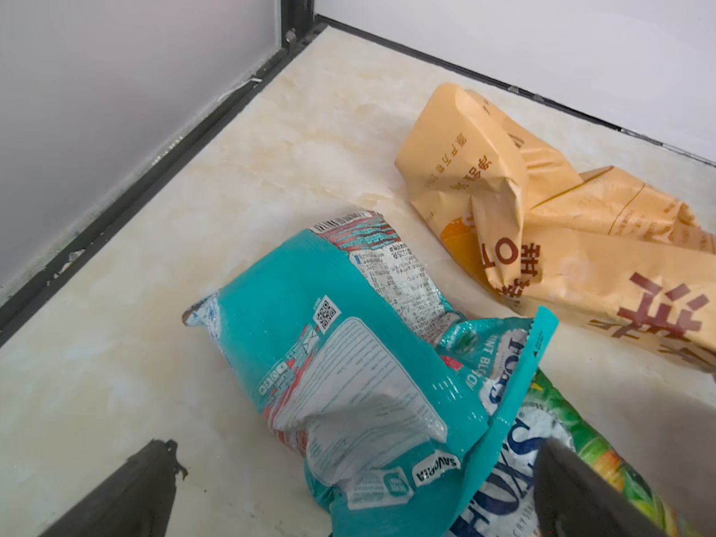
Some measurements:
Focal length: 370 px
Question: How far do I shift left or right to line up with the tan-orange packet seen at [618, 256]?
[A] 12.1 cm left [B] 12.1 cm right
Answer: [B]

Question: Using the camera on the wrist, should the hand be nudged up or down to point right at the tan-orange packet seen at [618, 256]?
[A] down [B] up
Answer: [B]

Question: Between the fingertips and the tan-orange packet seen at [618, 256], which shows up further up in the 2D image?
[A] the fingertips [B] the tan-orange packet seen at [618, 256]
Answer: [B]

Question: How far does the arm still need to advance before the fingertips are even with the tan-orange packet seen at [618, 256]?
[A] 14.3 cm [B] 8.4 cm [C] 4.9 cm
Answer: [B]

